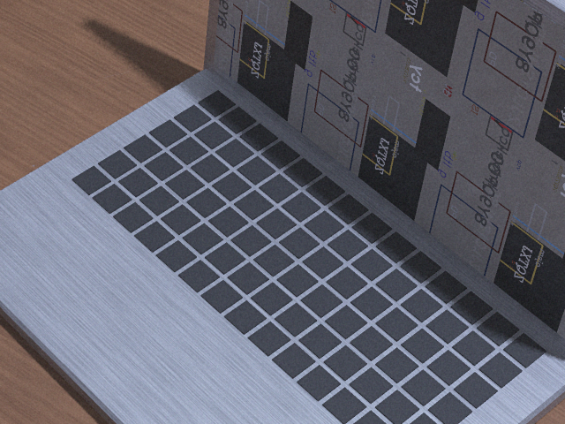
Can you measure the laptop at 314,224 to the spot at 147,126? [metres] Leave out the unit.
0.124
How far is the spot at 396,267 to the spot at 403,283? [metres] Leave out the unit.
0.012
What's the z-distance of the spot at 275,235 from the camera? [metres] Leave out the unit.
0.860
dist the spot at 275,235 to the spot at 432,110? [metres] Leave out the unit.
0.117
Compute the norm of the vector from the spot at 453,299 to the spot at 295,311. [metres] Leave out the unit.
0.086
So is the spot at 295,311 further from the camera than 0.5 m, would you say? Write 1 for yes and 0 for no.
1
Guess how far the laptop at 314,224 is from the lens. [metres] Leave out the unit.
0.866
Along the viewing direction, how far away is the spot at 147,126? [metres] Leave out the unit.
0.917
